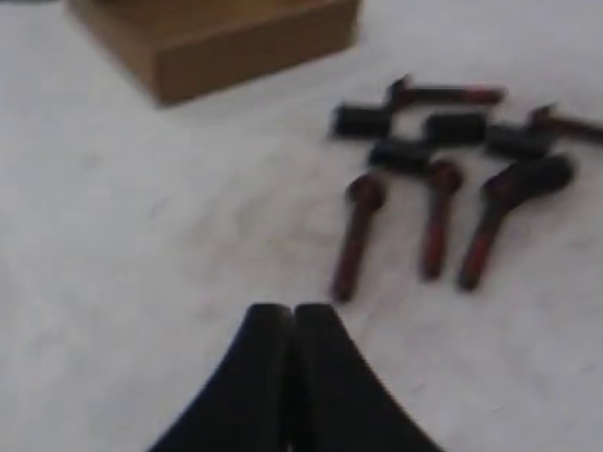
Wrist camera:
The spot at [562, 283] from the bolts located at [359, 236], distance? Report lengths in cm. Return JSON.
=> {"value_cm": 10.4}
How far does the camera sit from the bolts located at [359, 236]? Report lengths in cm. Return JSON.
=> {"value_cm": 37.5}
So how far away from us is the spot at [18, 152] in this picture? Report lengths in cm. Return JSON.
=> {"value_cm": 43.4}
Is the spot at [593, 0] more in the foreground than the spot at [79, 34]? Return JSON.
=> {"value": false}
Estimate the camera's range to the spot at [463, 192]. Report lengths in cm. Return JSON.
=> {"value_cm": 43.0}
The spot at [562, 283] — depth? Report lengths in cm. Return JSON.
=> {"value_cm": 37.5}
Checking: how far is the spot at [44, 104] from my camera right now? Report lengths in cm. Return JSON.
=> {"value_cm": 48.0}
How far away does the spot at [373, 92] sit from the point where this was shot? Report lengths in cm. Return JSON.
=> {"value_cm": 52.4}
